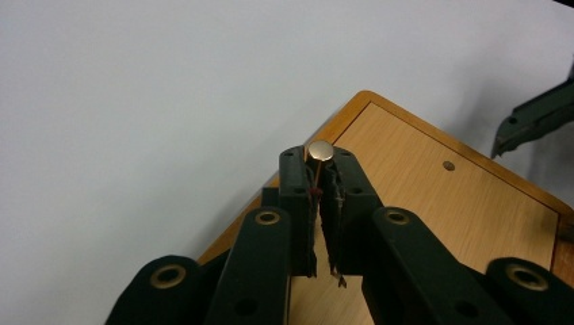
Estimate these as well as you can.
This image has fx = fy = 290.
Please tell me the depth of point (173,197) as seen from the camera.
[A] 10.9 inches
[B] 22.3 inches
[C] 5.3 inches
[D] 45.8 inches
[C] 5.3 inches
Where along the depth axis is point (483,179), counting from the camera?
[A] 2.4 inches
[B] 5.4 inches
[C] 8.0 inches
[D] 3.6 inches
[B] 5.4 inches
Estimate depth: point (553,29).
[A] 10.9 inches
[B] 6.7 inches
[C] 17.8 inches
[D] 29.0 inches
[A] 10.9 inches
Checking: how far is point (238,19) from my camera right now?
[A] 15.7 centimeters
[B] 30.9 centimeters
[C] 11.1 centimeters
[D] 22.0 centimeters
[D] 22.0 centimeters
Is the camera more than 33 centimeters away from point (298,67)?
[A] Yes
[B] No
[B] No
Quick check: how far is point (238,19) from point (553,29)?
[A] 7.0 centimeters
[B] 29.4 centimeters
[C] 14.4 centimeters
[B] 29.4 centimeters
